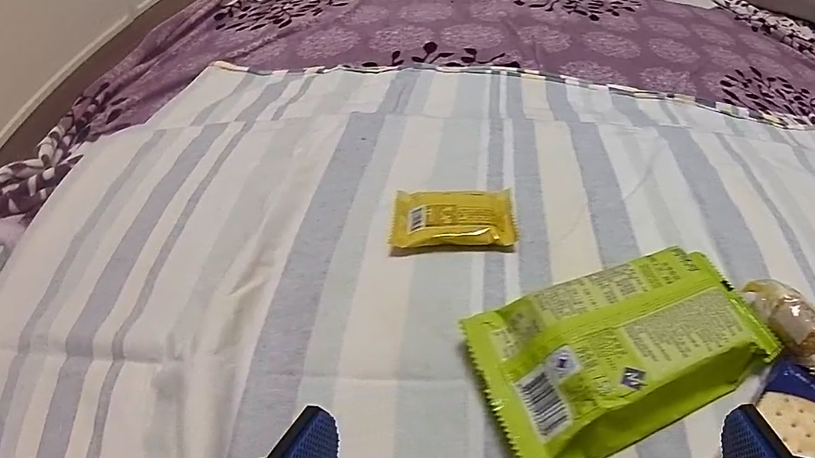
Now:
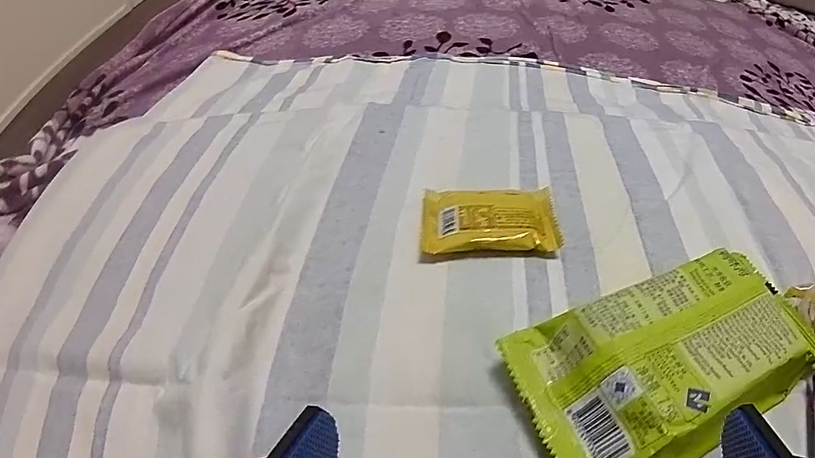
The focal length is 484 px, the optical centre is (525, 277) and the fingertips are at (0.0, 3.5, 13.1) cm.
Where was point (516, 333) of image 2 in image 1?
[476, 316]
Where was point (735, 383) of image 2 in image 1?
[672, 366]
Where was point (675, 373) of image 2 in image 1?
[613, 353]
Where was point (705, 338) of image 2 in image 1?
[647, 324]
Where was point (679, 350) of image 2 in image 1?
[620, 334]
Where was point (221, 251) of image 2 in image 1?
[214, 247]
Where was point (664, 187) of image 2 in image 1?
[622, 188]
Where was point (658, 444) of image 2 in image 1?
[592, 415]
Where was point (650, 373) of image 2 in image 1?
[590, 352]
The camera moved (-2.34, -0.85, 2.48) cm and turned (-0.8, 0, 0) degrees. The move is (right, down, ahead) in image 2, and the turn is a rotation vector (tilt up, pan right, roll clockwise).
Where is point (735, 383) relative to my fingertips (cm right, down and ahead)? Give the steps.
In image 1: (672, 366)
Lens distortion: too large to triangulate
Estimated depth ≈ 17.2 cm
Right of the camera ≈ 8.2 cm
Down from the camera ≈ 4.1 cm
From the fingertips = (right, down, depth) - fingertips = (8.2, 4.1, 17.2) - (0.0, 3.5, 13.1) = (8.2, 0.6, 4.1) cm
Between the fingers? no
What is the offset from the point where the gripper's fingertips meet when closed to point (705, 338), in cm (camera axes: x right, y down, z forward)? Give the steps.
In image 1: (647, 324)
Lens distortion: too large to triangulate
Estimated depth ≈ 18.5 cm
Right of the camera ≈ 7.3 cm
Down from the camera ≈ 2.5 cm
From the fingertips = (right, down, depth) - fingertips = (7.3, 2.5, 18.5) - (0.0, 3.5, 13.1) = (7.3, -1.0, 5.4) cm
Between the fingers? no
